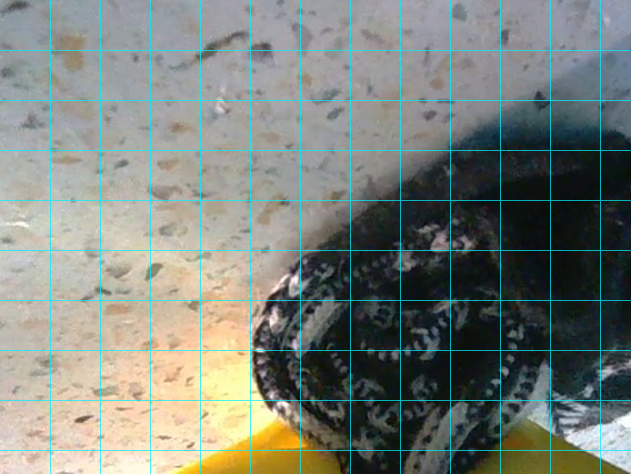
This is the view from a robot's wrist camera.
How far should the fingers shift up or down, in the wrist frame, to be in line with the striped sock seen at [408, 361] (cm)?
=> up: 2.1
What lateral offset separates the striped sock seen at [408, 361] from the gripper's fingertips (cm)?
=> right: 0.1
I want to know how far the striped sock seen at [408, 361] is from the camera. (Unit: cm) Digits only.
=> 7.8
